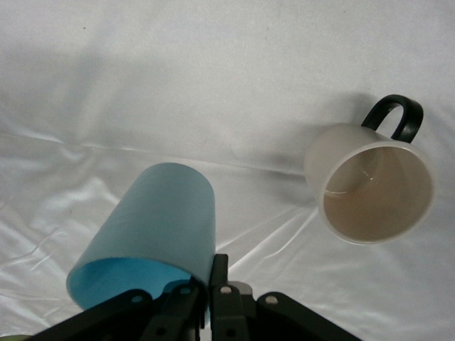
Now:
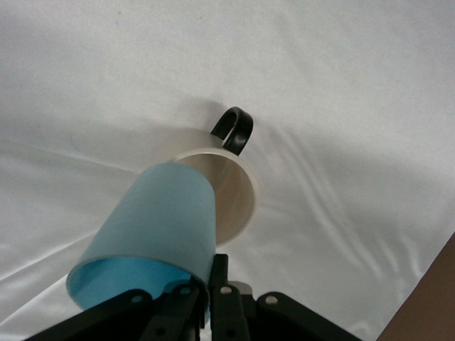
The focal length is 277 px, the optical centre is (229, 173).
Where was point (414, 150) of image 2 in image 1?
out of view
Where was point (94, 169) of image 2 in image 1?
[250, 173]
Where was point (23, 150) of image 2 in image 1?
[194, 163]
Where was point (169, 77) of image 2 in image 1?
[315, 77]
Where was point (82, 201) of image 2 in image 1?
[241, 203]
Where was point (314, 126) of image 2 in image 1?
out of view
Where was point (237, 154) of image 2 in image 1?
[409, 143]
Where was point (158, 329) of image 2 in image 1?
on the gripper
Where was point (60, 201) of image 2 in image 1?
[223, 204]
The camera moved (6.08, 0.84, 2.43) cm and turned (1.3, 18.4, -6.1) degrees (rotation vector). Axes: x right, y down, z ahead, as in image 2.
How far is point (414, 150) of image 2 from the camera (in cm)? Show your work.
Match in image 1: out of view, so can't triangulate
Depth ≈ 35.2 cm
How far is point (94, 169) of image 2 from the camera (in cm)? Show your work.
Match in image 1: (250, 173)
Lens distortion: small
Corrected for the turn = (250, 173) rotated by (-1.3, -18.4, 6.1) degrees = (159, 177)
Parallax in x = 159 - 94 = 65 px
Pixels from centre = 159 - 229 = -70 px
Depth = (focal length * move right - pixels from centre * move ahead) / parallax = (277 * 6.08 - (-70) * 2.43) / 65 = (1684.16 - (-170.1)) / 65 = 1854.26 / 65 = 28.5 cm
